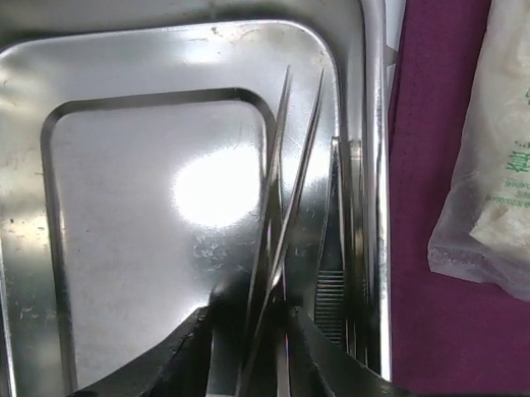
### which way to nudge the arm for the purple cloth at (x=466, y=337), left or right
right

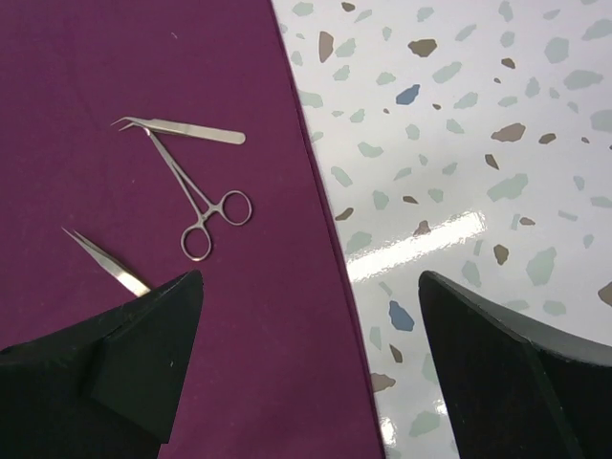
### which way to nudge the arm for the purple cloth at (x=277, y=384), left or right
left

